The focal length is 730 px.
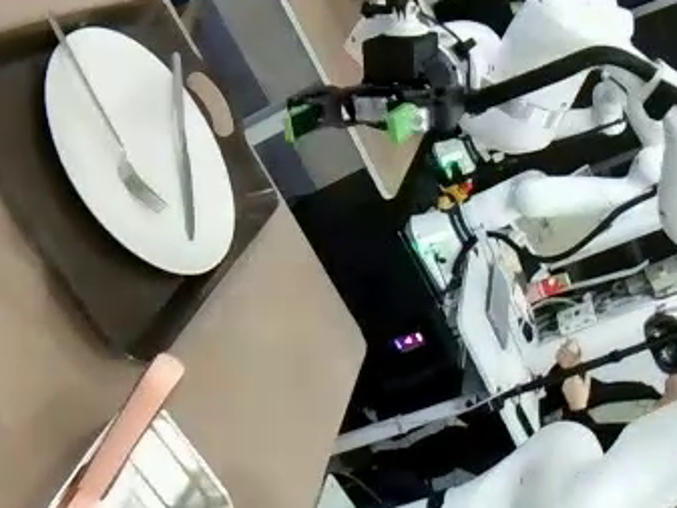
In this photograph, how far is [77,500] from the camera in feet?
1.204

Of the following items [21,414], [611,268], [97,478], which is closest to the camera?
[97,478]

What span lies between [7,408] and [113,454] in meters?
0.114

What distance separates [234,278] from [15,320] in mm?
306

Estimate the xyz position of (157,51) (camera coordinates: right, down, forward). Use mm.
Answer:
(-204, -227, 783)

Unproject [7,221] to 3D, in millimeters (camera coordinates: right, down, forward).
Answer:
(-241, -28, 496)

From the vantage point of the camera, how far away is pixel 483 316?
2082 mm

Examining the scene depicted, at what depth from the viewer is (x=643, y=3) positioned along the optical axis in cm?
376.5

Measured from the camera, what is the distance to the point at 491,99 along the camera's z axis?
0.646 meters

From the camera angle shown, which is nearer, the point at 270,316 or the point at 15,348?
the point at 15,348

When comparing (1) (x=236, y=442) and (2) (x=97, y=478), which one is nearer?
(2) (x=97, y=478)

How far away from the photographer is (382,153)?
1897mm

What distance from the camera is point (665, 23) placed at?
12.419 ft

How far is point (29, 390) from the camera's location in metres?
0.453

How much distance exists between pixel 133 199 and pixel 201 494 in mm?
270

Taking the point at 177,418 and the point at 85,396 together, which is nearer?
the point at 85,396

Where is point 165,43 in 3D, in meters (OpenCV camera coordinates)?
(-0.201, -0.243, 0.806)

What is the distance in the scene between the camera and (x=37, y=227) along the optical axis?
0.521m

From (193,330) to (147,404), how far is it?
0.997ft

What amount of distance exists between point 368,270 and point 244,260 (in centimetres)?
131.6

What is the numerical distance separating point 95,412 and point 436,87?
39.4cm

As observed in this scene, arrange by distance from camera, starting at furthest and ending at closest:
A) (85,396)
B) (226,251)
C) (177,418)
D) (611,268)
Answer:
1. (611,268)
2. (226,251)
3. (177,418)
4. (85,396)

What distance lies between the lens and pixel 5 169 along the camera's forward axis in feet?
1.682
